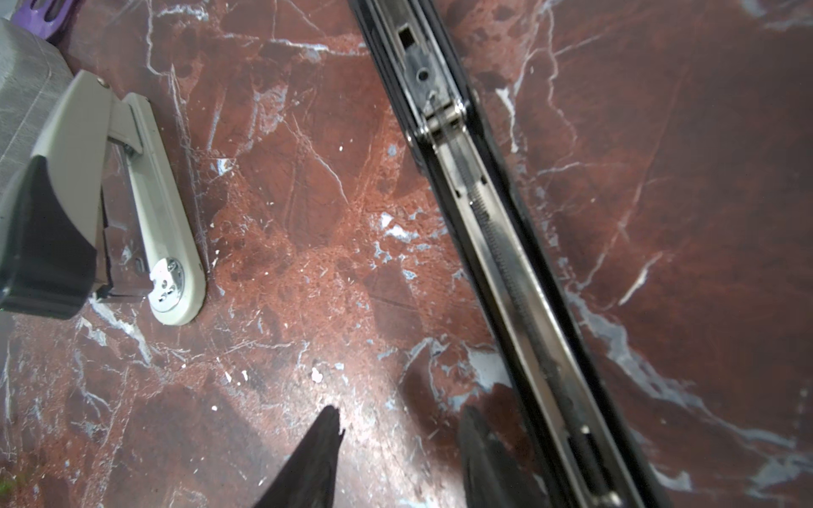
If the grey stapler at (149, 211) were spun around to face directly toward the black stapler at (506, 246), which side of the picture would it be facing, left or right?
right
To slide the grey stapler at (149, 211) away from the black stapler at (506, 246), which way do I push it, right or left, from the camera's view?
left
